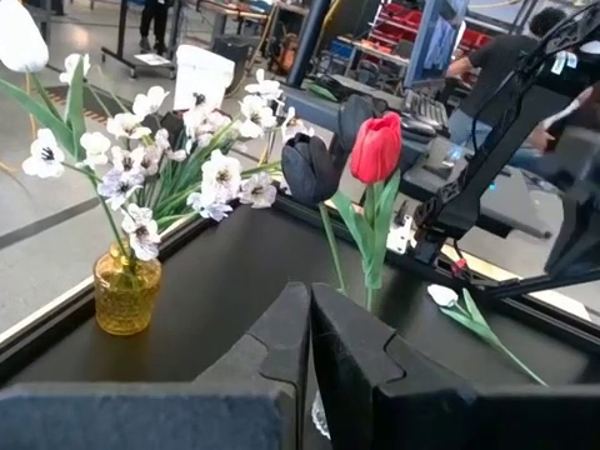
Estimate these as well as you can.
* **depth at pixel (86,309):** 447 mm
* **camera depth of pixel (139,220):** 251 mm
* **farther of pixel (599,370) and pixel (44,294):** pixel (44,294)
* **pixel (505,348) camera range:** 652 mm
